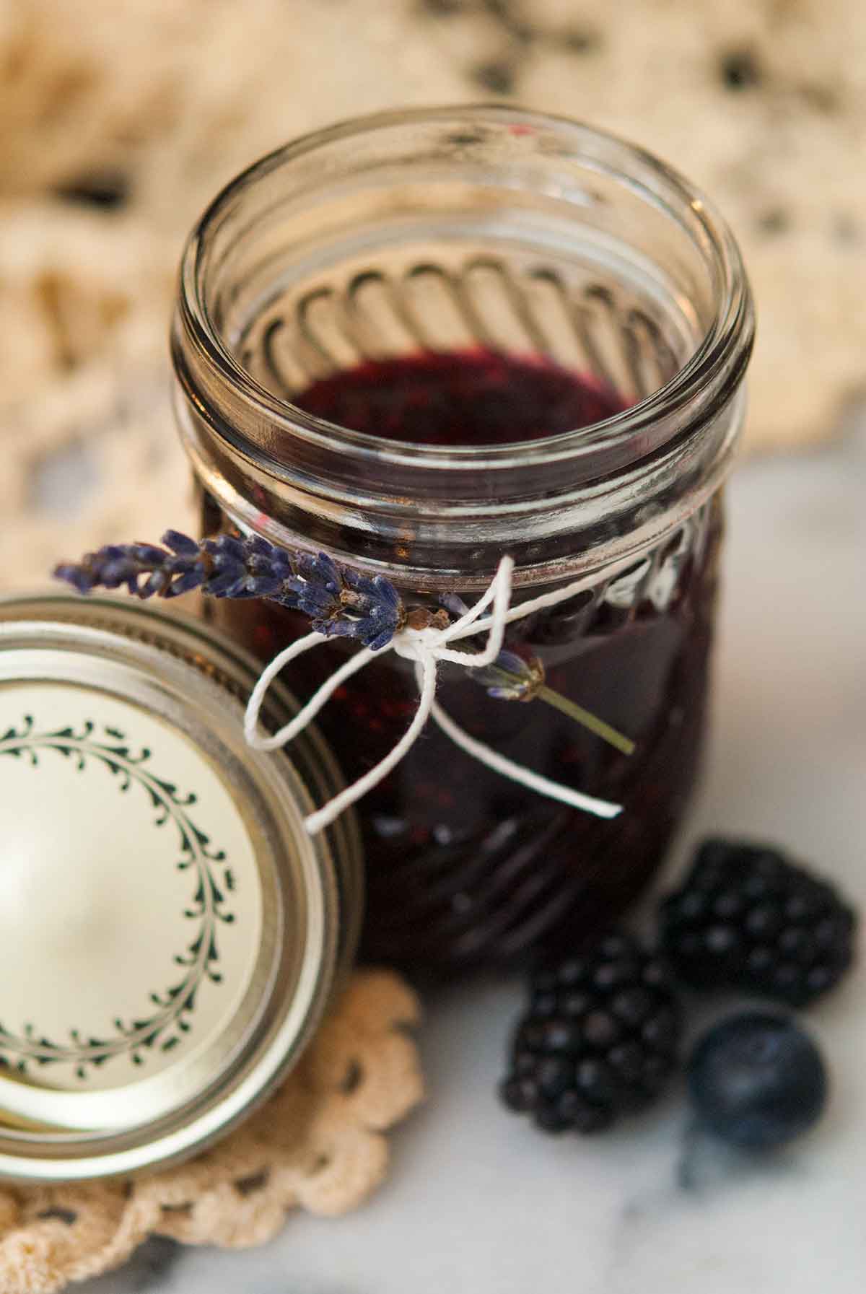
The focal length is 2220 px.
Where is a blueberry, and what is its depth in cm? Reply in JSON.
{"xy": [758, 1081], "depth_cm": 28.5}
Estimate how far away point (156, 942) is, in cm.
26.7
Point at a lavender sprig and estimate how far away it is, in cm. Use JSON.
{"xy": [249, 580], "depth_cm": 24.4}
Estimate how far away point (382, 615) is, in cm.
24.4
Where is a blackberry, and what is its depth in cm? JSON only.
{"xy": [593, 1038], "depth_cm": 28.3}
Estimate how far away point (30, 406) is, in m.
0.367
